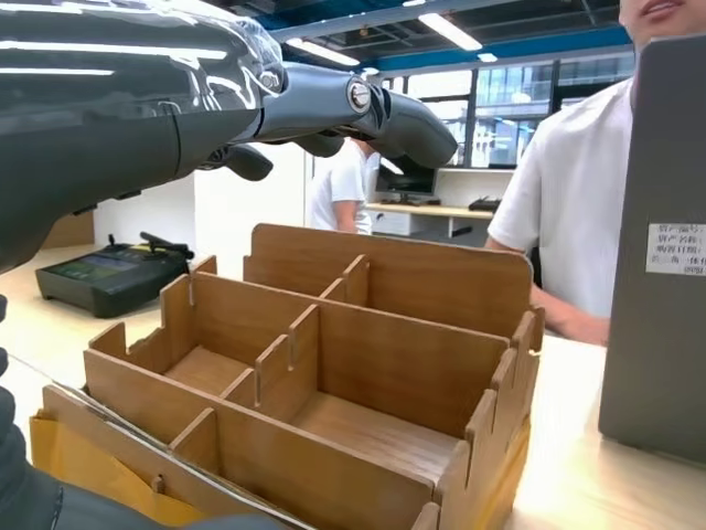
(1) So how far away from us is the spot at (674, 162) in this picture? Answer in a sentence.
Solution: The camera sees the spot at (674, 162) at a depth of 8.9 inches.
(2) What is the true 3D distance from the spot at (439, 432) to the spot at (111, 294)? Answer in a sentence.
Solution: Between the spot at (439, 432) and the spot at (111, 294), the distance is 15.5 inches.
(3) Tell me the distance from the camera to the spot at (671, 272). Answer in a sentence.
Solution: Measured from the camera, the spot at (671, 272) is 9.5 inches away.
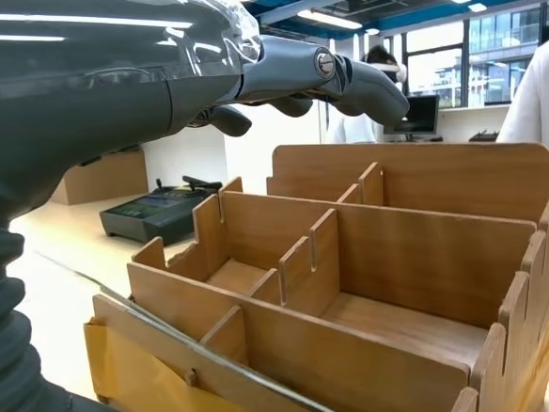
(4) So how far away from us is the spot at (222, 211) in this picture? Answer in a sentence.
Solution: The camera sees the spot at (222, 211) at a depth of 10.2 inches.
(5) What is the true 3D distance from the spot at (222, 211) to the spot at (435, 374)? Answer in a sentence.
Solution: Between the spot at (222, 211) and the spot at (435, 374), the distance is 6.9 inches.
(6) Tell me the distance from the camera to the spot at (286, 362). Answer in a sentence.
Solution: Measured from the camera, the spot at (286, 362) is 5.8 inches away.
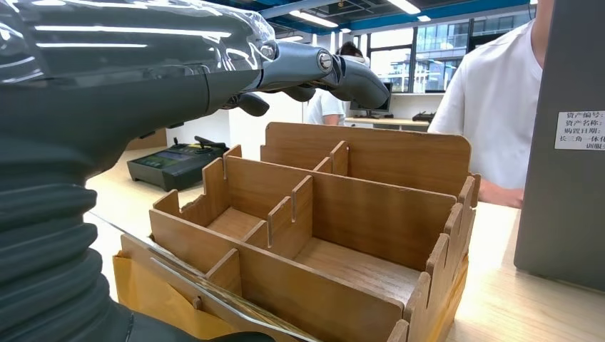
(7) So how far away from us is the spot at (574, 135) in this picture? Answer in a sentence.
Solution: The camera sees the spot at (574, 135) at a depth of 7.8 inches.
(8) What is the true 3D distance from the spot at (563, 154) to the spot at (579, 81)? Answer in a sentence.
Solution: Between the spot at (563, 154) and the spot at (579, 81), the distance is 1.9 inches.
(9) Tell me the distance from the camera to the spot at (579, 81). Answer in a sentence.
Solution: Measured from the camera, the spot at (579, 81) is 7.4 inches away.
